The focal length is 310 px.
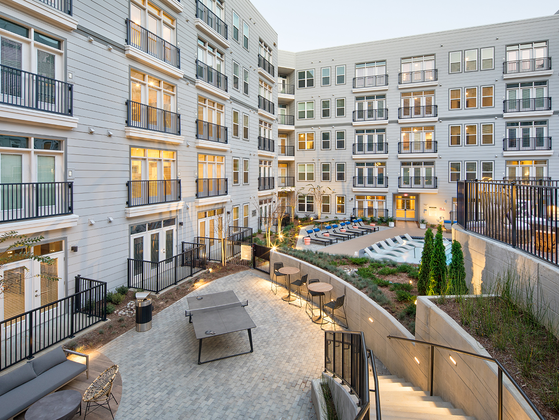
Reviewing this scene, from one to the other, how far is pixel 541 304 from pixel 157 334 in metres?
9.42

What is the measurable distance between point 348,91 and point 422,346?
29.9 m

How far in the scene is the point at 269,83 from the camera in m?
27.7

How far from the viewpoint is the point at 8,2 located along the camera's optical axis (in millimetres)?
8853

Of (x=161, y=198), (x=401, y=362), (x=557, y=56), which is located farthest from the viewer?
(x=557, y=56)

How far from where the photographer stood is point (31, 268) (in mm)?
9605

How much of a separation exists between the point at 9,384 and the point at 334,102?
32.4 meters

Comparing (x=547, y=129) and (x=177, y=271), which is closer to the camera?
(x=177, y=271)

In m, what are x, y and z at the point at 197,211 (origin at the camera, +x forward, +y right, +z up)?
(17.48, -4.61, -0.10)

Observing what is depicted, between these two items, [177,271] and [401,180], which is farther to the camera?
[401,180]

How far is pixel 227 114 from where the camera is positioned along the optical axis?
20.6 m

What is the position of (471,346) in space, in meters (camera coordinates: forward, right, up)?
(4.79, 2.97, -2.10)

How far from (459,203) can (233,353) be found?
8.54 meters

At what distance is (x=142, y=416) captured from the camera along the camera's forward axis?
6.20 meters

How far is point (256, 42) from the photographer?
24611 millimetres

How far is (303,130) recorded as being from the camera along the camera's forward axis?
112 feet

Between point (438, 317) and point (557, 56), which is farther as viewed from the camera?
point (557, 56)

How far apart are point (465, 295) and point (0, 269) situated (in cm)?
1179

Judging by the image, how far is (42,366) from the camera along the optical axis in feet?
21.7

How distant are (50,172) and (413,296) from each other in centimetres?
1242

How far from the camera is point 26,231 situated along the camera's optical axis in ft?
29.7

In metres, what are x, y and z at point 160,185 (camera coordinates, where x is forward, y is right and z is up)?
(14.79, -5.63, 1.15)

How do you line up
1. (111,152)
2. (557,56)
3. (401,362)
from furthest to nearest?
1. (557,56)
2. (111,152)
3. (401,362)
